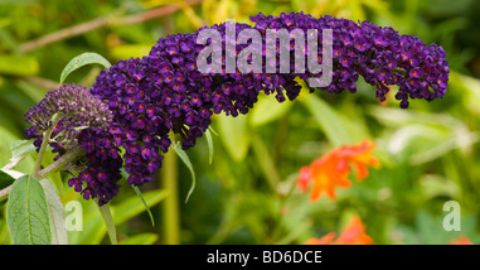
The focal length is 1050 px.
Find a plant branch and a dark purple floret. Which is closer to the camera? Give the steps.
Plant branch: pixel (117, 20), depth ~ 83.9 cm
Dark purple floret: pixel (223, 88), depth ~ 46.5 cm
Depths: 46.5 < 83.9
Answer: dark purple floret
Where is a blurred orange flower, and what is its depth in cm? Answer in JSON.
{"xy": [338, 169], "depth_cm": 65.8}
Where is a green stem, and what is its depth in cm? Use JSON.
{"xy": [39, 174], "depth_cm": 46.4}
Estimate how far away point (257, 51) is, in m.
0.465
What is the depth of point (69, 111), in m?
0.454
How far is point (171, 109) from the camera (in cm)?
45.7
